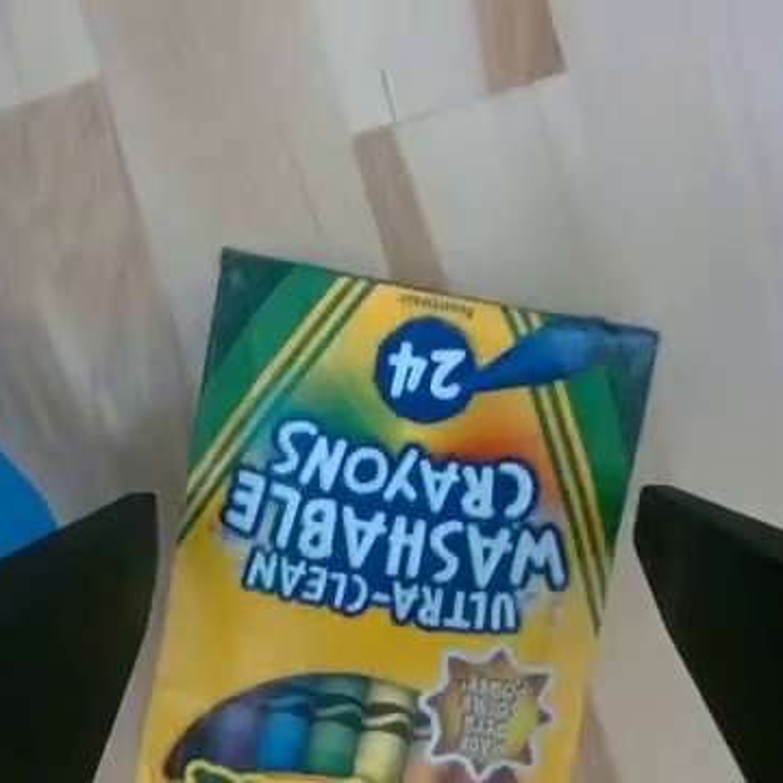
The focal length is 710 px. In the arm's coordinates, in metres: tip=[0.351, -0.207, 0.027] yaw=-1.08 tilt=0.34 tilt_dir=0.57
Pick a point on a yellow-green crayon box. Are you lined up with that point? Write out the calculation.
Yellow-green crayon box: pixel (420, 416)
Where the gripper would land: (397, 519)
Gap right in the image ~ 0.004 m
Gap up in the image ~ 0.016 m
Image right, in the arm's axes = (cos(yaw), sin(yaw)) = (cos(-1.08), sin(-1.08)) = (0.471, -0.882)
Image up, in the arm's axes = (-sin(yaw), cos(yaw)) = (0.882, 0.471)
Move = gap right * image right + gap up * image up = 0.004 * (0.471, -0.882) + 0.016 * (0.882, 0.471) = (0.016, 0.004) m
Goal = tip + move = (0.351, -0.207) + (0.016, 0.004) = (0.367, -0.203) m
Length of the move = sqrt(0.016**2 + 0.004**2) = 0.016 m
Lined up (within 0.02 m)? 0.016 < 0.02, so yes
